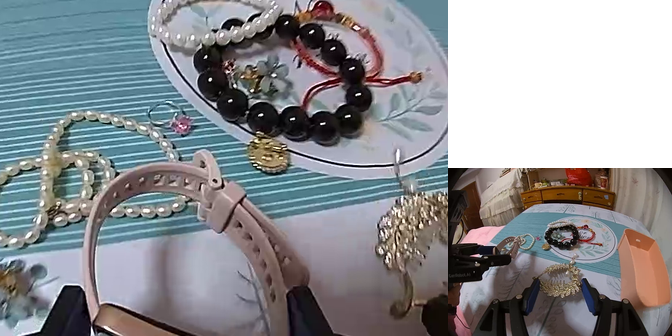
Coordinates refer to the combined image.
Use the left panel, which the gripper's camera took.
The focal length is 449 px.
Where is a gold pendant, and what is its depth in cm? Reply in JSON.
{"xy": [267, 153], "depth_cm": 19.6}
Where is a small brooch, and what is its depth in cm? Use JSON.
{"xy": [5, 281], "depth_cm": 14.5}
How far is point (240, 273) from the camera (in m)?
0.169
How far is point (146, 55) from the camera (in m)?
0.227
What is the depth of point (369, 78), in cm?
23.2
